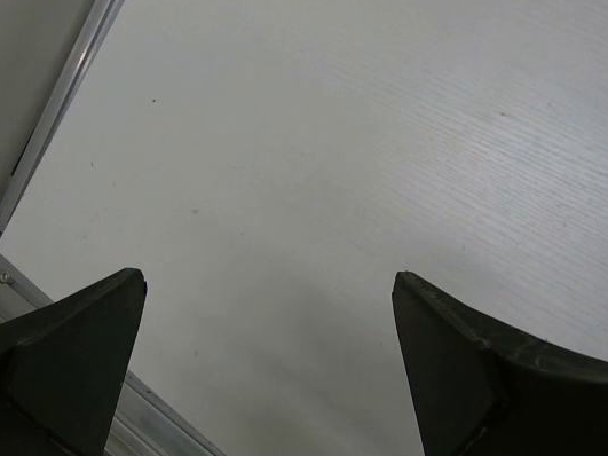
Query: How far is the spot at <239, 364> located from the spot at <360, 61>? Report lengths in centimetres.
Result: They're about 22.6cm apart.
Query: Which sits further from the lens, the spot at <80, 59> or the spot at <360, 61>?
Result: The spot at <80, 59> lies farther out.
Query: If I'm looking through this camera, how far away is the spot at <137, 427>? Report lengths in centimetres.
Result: 35.8cm, roughly.
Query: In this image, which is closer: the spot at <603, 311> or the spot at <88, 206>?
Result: the spot at <603, 311>
